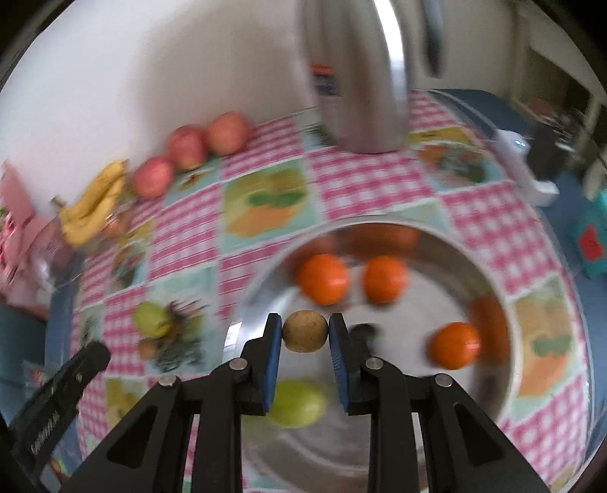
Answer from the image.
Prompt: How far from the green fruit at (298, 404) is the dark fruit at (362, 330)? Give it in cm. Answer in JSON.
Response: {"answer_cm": 7.0}

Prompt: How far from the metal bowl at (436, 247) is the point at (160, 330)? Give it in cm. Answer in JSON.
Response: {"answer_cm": 27.7}

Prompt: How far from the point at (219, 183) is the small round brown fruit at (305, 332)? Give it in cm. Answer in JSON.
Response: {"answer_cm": 26.2}

